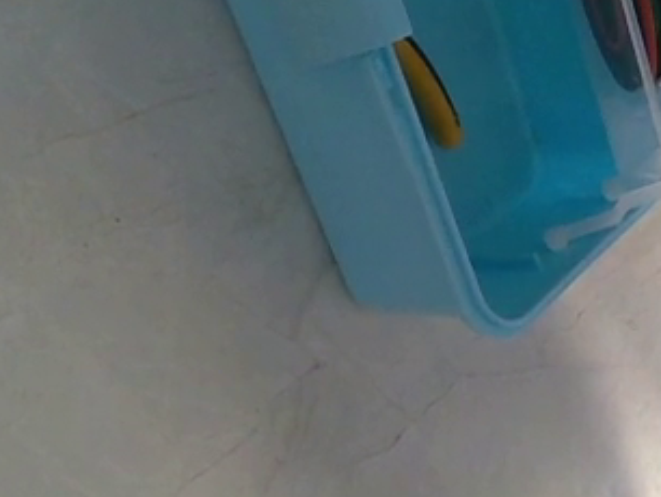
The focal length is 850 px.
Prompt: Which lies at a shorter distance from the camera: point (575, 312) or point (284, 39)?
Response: Point (284, 39)

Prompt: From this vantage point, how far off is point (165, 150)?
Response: 29.0 cm

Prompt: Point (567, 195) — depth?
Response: 38.3 cm

